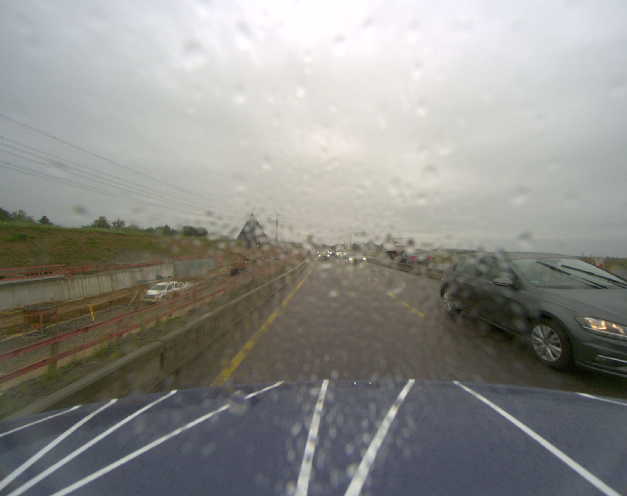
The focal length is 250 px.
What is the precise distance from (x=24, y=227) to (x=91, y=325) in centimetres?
2889

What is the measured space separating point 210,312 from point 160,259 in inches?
1965

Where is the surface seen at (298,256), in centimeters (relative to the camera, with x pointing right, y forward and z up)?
(-260, 4951, -159)

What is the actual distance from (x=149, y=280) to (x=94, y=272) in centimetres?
871

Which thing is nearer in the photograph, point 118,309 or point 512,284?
point 512,284

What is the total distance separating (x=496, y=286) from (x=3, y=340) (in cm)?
2667

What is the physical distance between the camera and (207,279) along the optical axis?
4325 cm

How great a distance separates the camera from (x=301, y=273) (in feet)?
61.1

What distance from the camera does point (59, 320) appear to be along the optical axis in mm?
20876

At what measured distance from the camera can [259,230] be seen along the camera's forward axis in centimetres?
1012

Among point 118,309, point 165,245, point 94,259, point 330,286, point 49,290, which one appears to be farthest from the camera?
point 165,245

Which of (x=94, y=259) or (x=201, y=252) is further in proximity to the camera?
(x=201, y=252)

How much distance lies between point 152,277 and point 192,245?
27.0 meters

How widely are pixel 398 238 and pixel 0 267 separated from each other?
4582cm

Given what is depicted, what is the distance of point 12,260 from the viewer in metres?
29.4

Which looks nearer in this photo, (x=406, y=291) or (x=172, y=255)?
(x=406, y=291)

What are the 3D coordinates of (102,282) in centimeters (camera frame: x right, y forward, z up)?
(-2739, 3493, -457)

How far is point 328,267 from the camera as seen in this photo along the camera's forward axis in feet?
78.9

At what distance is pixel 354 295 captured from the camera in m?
9.29

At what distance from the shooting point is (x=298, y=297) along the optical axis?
9261 mm

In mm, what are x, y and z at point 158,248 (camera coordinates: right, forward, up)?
(-31185, 53781, -184)

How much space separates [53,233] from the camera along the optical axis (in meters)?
37.9

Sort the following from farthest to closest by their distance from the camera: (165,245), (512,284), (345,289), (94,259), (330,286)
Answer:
(165,245) → (94,259) → (330,286) → (345,289) → (512,284)
